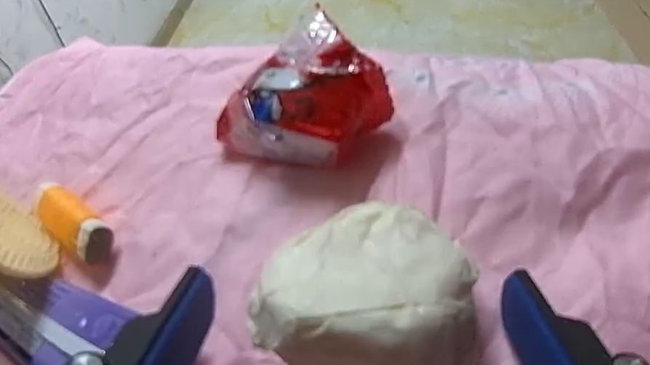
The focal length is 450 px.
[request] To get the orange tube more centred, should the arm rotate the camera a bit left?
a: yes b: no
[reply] a
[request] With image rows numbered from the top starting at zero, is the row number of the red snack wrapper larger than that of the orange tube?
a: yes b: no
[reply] b
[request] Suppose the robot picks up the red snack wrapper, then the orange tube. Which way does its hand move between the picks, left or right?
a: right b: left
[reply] b
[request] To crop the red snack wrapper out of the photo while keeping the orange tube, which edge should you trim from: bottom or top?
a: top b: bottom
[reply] a
